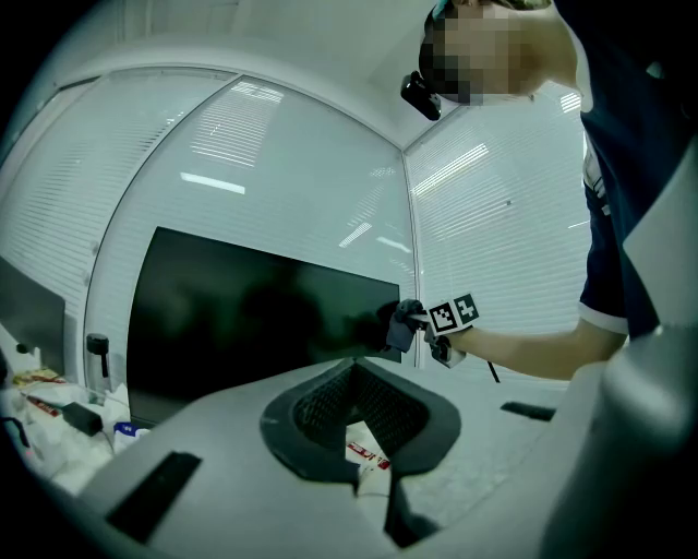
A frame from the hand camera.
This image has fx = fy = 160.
The monitor @ x=251, y=318 has a depth from the camera of 26.7 centimeters.
From the camera's viewpoint, the closer of the cloth @ x=406, y=326 and pixel x=479, y=214 is the cloth @ x=406, y=326.
The nearer to the camera, of pixel x=214, y=311 and pixel x=284, y=281, is pixel x=214, y=311.
The distance between the lens and pixel x=380, y=227 is 77.2 centimeters.
Relative to the camera, pixel x=423, y=234 sits at a depth of 85.4 centimeters.
Comparing pixel x=417, y=352 and pixel x=272, y=230, the more distant object is pixel x=417, y=352.
The actual distance between pixel x=423, y=234 and the monitor @ x=251, y=318 is close to 88.7 centimeters.
